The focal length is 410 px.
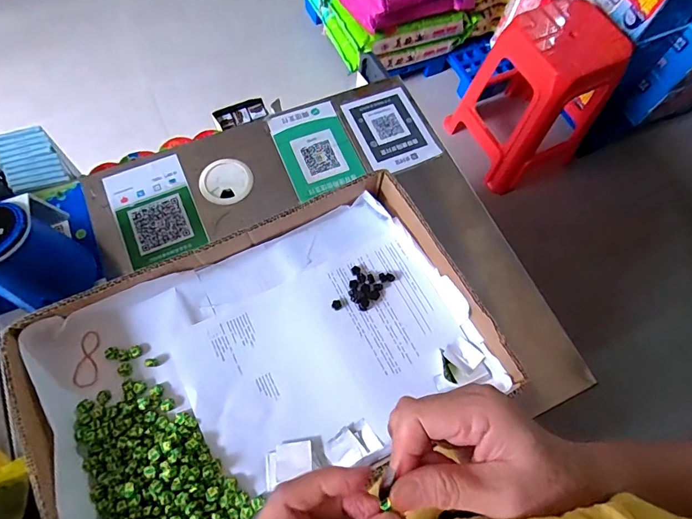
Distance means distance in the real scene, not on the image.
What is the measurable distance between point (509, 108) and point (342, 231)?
5.243 feet

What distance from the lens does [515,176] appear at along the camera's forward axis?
1.494 metres

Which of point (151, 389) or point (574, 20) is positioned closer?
point (151, 389)

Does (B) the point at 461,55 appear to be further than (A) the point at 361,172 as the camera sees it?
Yes

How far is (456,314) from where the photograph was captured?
464 millimetres

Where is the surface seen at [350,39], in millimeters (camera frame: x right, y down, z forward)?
(18, -831, 1556)

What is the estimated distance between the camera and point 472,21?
65.24 inches

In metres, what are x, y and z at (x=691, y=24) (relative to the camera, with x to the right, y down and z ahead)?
(1.187, -0.809, 1.413)

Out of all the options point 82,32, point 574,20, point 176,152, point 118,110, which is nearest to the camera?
point 176,152

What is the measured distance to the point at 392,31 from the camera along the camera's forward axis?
1475 mm

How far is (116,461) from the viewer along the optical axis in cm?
38.6

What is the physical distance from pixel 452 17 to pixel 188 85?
1.088 meters

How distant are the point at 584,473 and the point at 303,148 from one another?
0.481 metres

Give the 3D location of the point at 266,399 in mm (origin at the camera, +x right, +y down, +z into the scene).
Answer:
(-84, 148, 432)

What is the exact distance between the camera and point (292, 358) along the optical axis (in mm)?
451

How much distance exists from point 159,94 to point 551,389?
1760 millimetres

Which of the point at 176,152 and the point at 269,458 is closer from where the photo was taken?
the point at 269,458

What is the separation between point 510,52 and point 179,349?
1.350 metres

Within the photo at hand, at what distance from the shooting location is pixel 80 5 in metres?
1.889

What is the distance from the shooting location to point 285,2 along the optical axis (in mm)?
1908

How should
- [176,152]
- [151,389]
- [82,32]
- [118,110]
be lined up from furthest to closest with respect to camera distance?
[82,32] > [118,110] > [176,152] > [151,389]

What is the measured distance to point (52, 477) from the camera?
1.160ft

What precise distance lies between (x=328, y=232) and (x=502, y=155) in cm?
119.9
